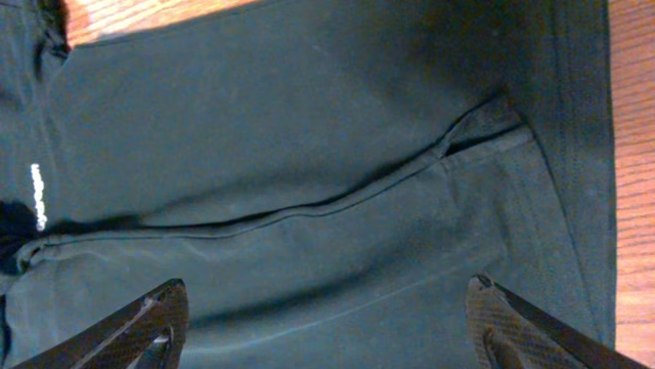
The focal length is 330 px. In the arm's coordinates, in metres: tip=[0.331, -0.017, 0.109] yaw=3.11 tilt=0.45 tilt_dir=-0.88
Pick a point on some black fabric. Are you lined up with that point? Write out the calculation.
Black fabric: pixel (215, 122)
Going straight down, the gripper lands at: (383, 221)
Offset right in the picture: about -0.121 m
Offset up in the picture: about 0.063 m
Picture right, in the arm's axes = (cos(yaw), sin(yaw)) = (cos(3.11), sin(3.11)) = (-1.000, 0.032)
Picture up, in the arm's axes = (-sin(yaw), cos(yaw)) = (-0.032, -1.000)
Move = offset right * picture right + offset up * picture up = -0.121 * (-1.000, 0.032) + 0.063 * (-0.032, -1.000) = (0.119, -0.067) m
Target = tip + move = (0.331, -0.017) + (0.119, -0.067) = (0.450, -0.084) m
Distance to move = sqrt(0.119^2 + (-0.067)^2) = 0.137 m
Lined up (within 0.02 m)? 0.137 >= 0.02, so no
